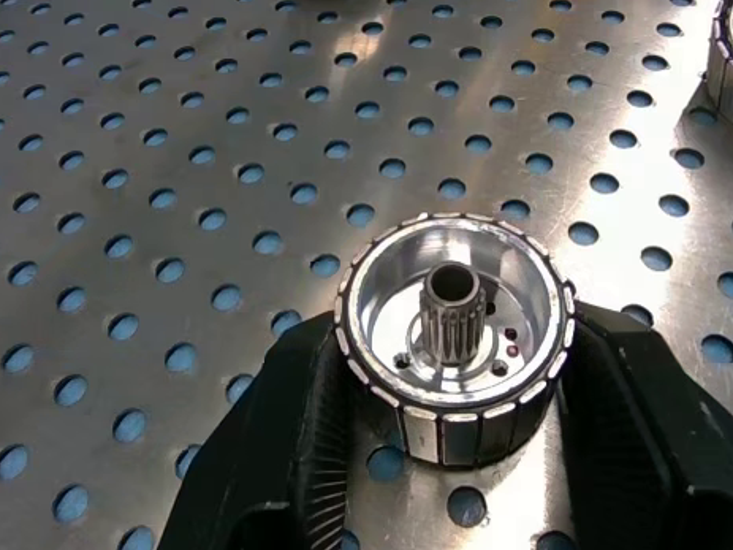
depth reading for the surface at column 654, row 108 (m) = 0.143
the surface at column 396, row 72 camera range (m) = 0.163
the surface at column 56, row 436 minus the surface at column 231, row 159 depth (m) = -0.034
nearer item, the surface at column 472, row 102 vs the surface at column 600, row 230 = surface at column 600, row 230
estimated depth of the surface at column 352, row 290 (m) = 0.110
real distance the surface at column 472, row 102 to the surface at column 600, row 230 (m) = 0.047
